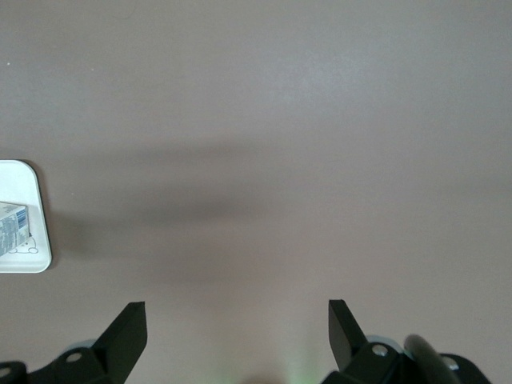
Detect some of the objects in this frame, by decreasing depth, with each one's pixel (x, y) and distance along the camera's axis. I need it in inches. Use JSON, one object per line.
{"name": "white plastic tray", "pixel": [18, 182], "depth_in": 21.6}
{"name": "white blue box", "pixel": [14, 231], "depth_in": 21.1}

